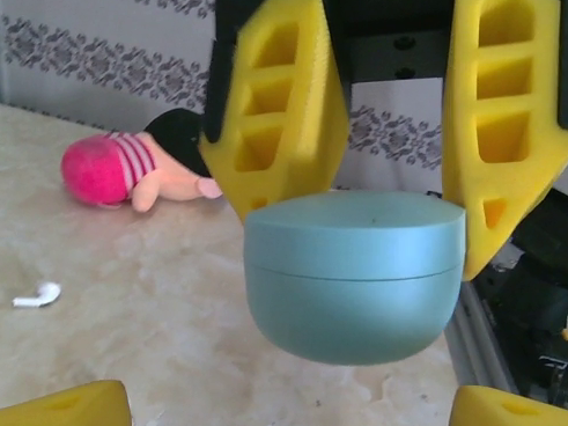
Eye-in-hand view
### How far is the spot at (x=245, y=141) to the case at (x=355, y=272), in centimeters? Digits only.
5.4

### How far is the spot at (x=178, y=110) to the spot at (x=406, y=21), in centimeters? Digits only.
41.5

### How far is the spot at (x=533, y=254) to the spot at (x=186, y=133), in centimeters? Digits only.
36.1

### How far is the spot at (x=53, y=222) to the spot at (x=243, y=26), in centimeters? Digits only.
39.0

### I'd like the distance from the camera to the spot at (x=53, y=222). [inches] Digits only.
17.1

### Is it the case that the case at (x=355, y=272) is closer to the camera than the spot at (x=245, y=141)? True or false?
True

